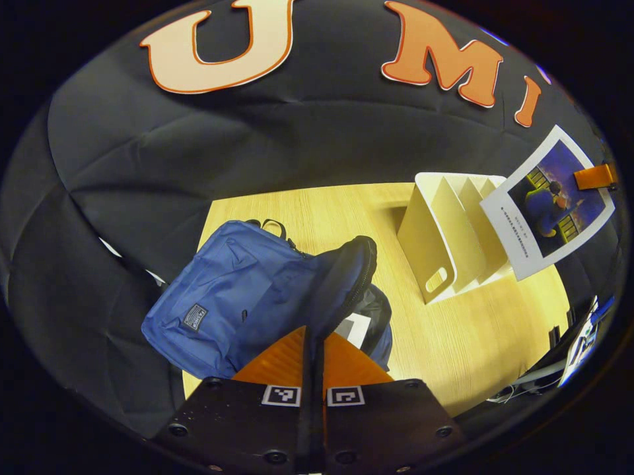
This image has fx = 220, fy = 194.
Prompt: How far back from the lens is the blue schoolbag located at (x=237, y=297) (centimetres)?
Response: It's roughly 30.5 cm from the lens.

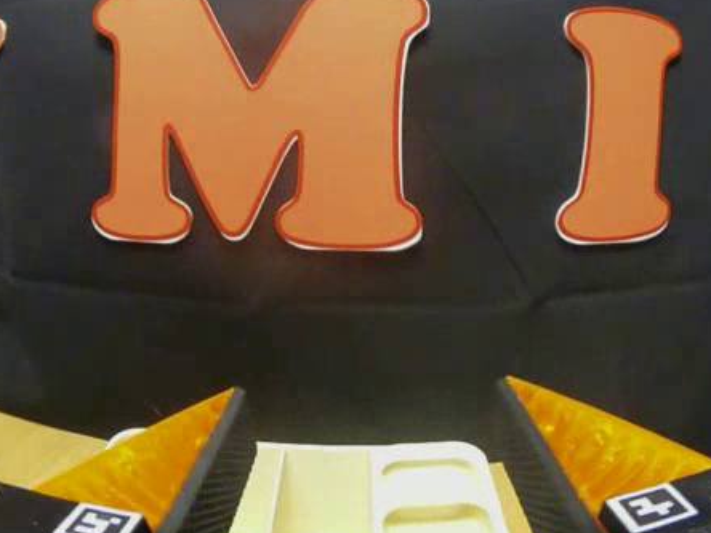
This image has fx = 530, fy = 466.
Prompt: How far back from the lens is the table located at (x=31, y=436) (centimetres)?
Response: It's roughly 65.4 cm from the lens.

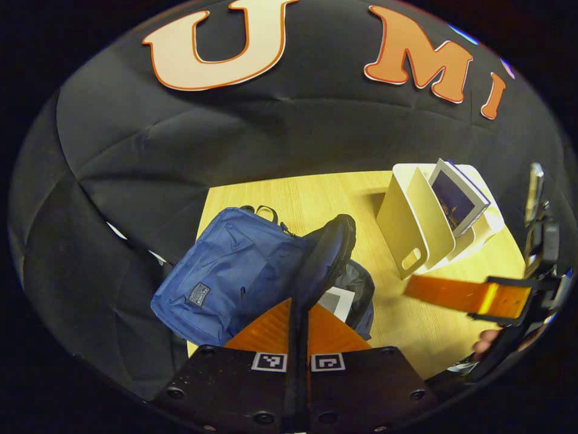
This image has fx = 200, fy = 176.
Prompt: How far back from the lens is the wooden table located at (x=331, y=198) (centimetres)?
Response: It's roughly 58.6 cm from the lens.

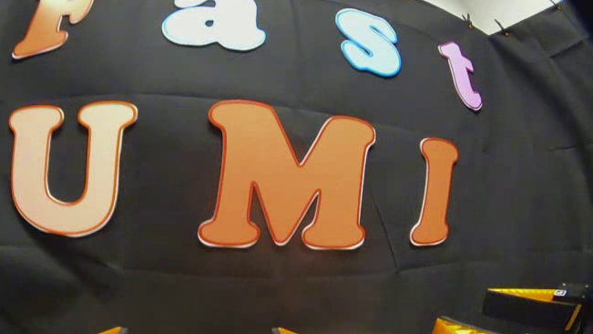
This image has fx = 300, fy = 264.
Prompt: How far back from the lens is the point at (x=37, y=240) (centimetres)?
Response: It's roughly 43.1 cm from the lens.

